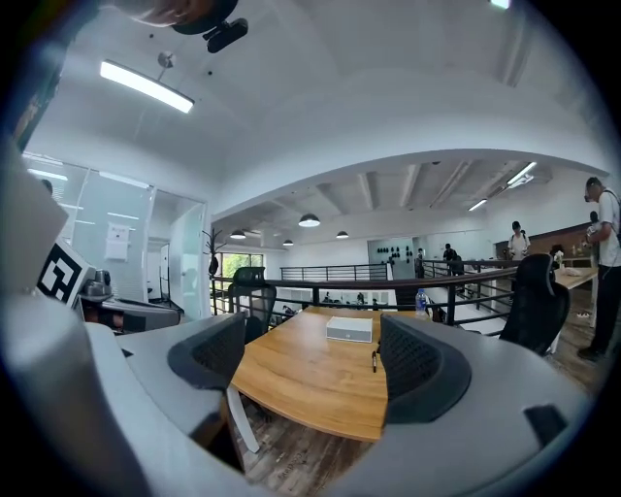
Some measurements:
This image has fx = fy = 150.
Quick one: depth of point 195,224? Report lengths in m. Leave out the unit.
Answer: 2.53
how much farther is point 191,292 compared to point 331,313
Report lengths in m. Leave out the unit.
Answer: 1.22
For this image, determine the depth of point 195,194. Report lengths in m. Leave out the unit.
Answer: 2.25
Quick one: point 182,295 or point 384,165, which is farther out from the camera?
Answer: point 182,295
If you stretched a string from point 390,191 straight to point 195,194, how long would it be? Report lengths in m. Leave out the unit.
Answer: 6.02
